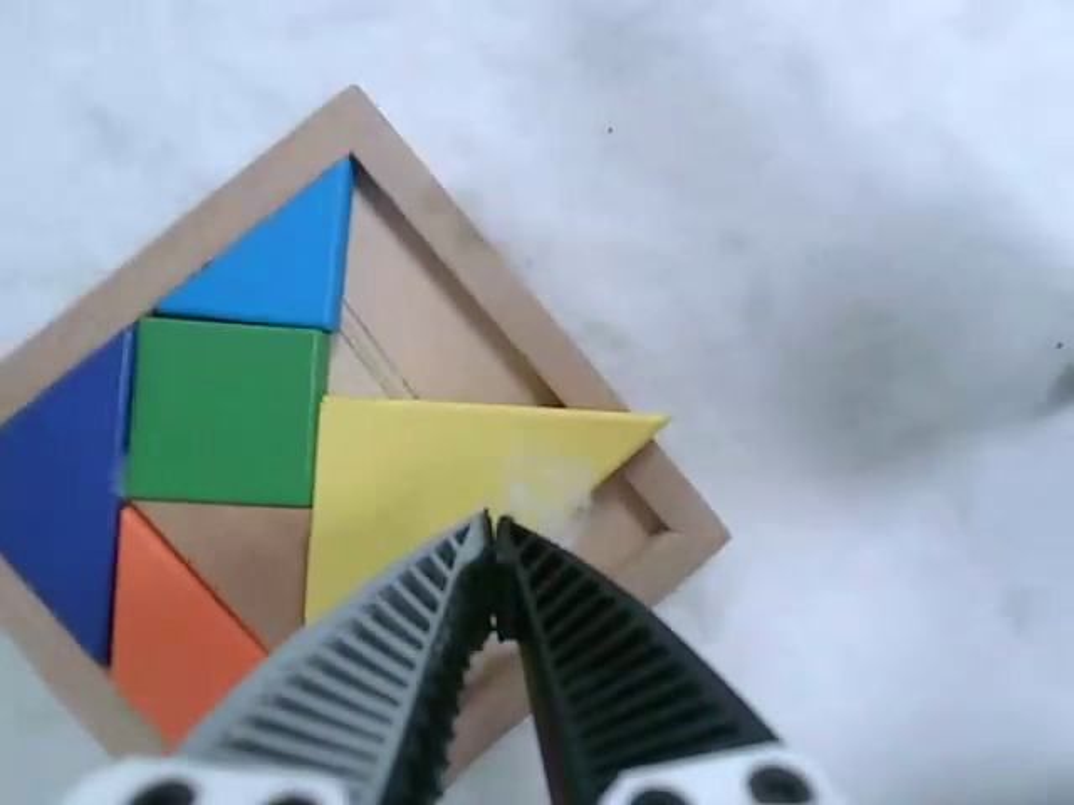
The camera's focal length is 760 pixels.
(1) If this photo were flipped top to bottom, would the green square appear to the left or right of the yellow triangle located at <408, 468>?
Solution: left
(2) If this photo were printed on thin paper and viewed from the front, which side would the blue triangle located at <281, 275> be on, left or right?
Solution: left
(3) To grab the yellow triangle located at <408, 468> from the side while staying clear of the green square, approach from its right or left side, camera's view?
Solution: right
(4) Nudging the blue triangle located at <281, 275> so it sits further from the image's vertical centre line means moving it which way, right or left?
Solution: left
